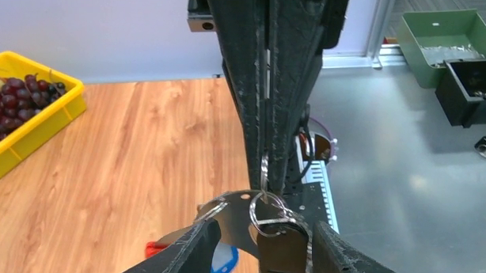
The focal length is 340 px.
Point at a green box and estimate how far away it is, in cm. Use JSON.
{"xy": [441, 36], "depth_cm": 85.6}
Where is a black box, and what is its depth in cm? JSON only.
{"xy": [478, 77], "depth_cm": 71.5}
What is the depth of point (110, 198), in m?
0.598
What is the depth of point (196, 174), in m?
0.628
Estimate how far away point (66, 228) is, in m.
0.563
